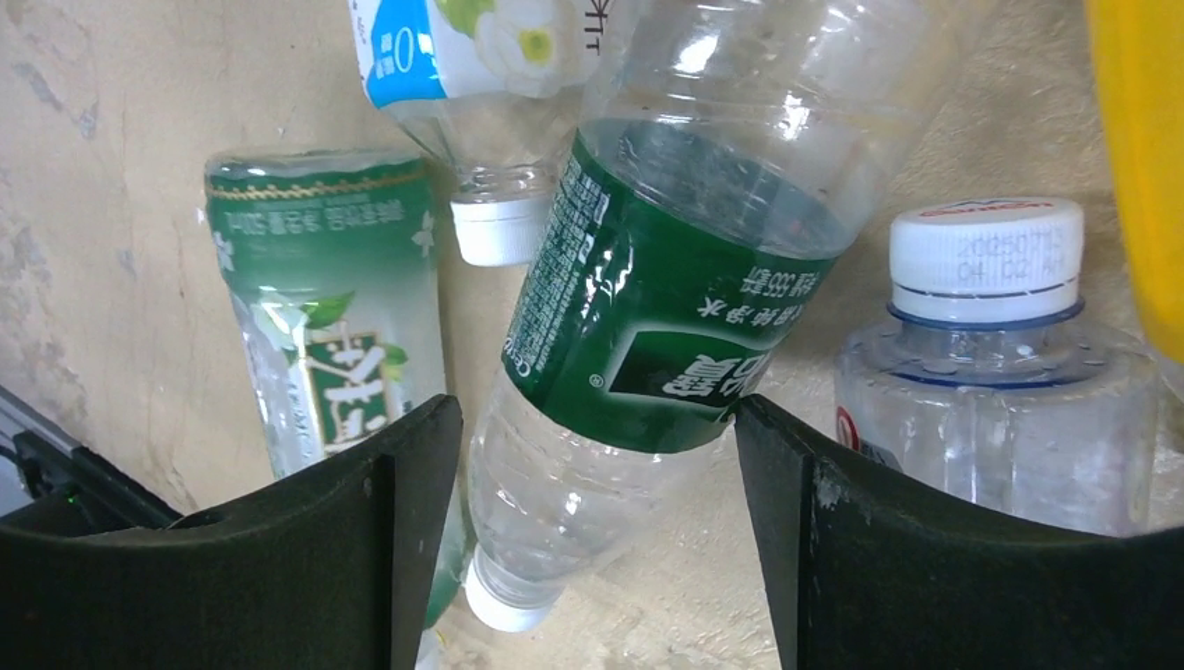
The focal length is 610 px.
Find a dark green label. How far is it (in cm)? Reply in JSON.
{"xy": [655, 314], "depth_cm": 11.6}
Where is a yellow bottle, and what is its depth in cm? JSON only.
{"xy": [1133, 48], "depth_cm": 8.7}
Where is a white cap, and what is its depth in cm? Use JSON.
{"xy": [985, 254], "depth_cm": 10.4}
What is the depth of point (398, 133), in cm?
20.7
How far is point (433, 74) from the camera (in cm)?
12.1
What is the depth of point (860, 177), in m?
0.114
